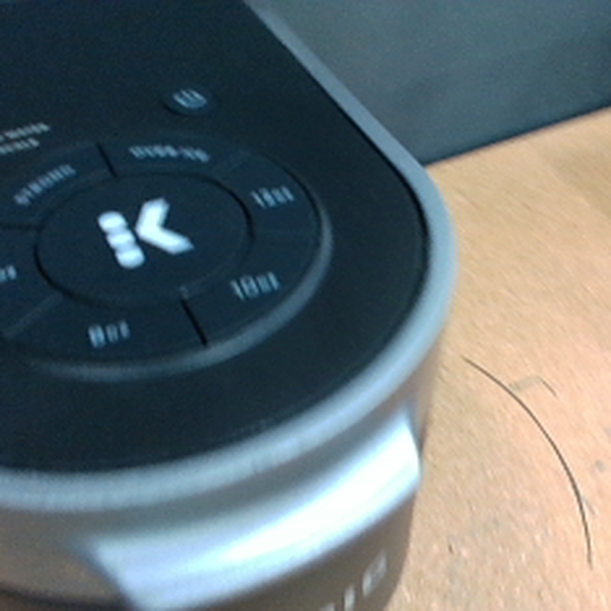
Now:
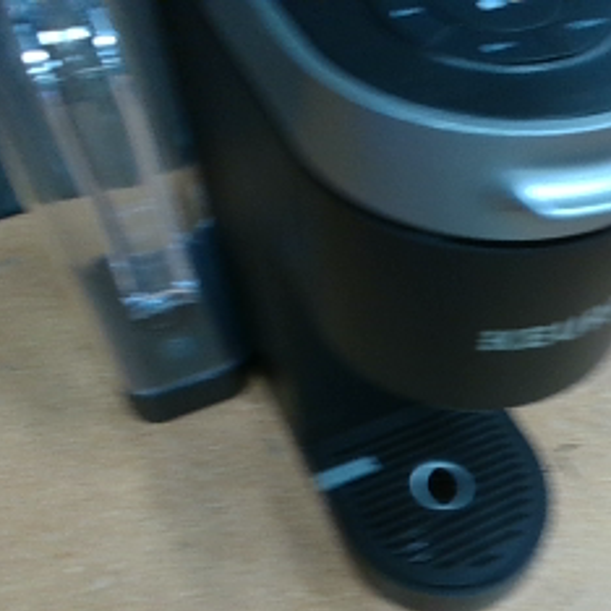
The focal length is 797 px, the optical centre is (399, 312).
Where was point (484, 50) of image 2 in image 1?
[91, 339]
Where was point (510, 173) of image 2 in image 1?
[92, 543]
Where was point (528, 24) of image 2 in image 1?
[171, 289]
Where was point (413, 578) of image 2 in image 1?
out of view
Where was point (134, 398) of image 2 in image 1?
out of view
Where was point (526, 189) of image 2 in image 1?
[117, 564]
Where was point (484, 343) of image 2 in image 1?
out of view
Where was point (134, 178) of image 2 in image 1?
out of view
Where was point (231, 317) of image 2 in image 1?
hidden
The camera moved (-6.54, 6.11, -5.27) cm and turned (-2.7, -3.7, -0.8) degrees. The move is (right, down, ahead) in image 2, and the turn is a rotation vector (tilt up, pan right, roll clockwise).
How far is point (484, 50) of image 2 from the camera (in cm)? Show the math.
Match in image 1: (91, 339)
Lens distortion: small
Corrected for the turn = (91, 339) rotated by (2.7, 3.7, 0.8) degrees = (149, 297)
Disparity in x = 149 − 484 = -335 px
Pixels from centre = 149 − 399 = -250 px
Depth = (focal length × move right − pixels from centre × move ahead) / disparity = (797 × (-6.54) − (-250) × (-5.27)) / (-335) = (-5212.38 − 1317.5) / (-335) = -6529.88 / (-335) = 19.5 cm
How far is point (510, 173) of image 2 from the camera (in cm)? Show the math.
Match in image 1: (92, 543)
Lens distortion: small
Corrected for the turn = (92, 543) rotated by (2.7, 3.7, 0.8) degrees = (150, 494)
Disparity in x = 150 − 510 = -360 px
Pixels from centre = 150 − 399 = -249 px
Depth = (focal length × move right − pixels from centre × move ahead) / disparity = (797 × (-6.54) − (-249) × (-5.27)) / (-360) = (-5212.38 − 1312.23) / (-360) = -6524.61 / (-360) = 18.1 cm
